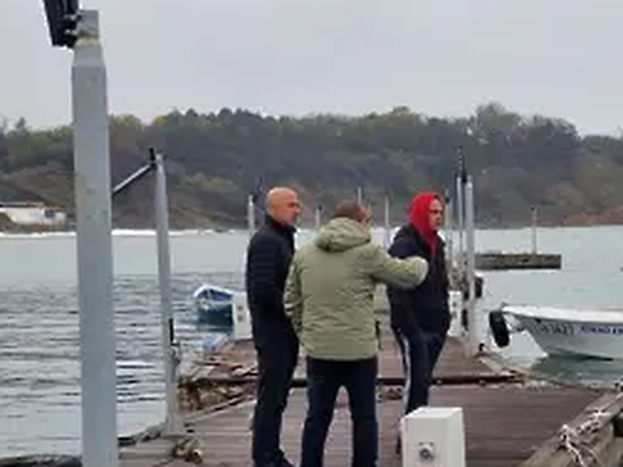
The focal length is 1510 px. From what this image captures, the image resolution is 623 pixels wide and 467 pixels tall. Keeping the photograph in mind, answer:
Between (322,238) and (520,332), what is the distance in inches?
936

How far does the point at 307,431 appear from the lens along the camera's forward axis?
32.0ft

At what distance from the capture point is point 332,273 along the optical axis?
30.4 ft

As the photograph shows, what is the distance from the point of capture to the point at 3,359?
33147mm

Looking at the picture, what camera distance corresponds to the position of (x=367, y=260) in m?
9.17

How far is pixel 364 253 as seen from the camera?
9.16 metres

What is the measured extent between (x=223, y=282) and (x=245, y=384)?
155 feet

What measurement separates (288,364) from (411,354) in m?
1.95

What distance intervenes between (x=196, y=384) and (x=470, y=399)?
4.94m

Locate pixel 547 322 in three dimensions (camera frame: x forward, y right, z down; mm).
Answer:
(30118, 4761, 1790)

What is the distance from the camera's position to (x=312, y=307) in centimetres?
934

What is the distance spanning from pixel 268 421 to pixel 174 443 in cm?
244

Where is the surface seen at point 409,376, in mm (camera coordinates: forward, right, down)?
(11615, 757, 1110)

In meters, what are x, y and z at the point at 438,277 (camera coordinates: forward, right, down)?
(11.77, 1.00, 0.35)

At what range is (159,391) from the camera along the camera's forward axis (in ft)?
89.1

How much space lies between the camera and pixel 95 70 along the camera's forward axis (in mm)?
4217

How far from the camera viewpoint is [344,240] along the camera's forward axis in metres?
9.23
